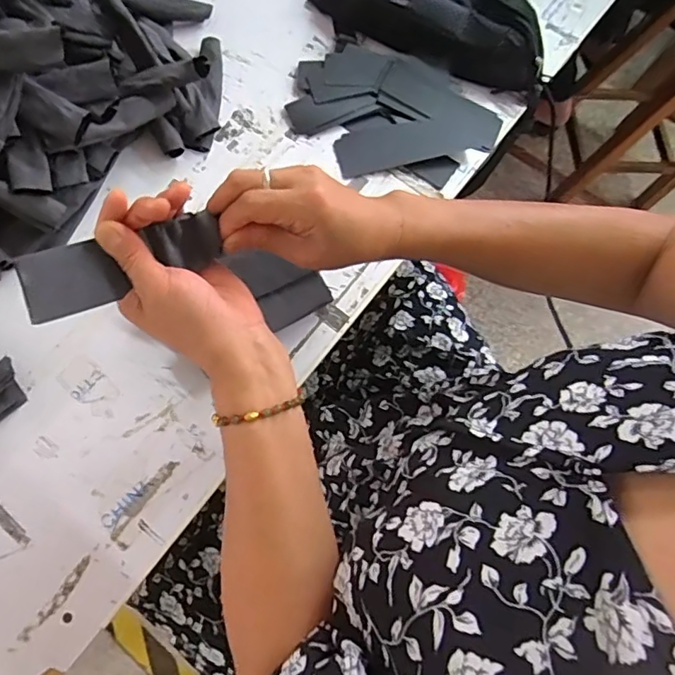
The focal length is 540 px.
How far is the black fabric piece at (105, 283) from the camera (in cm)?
35.3
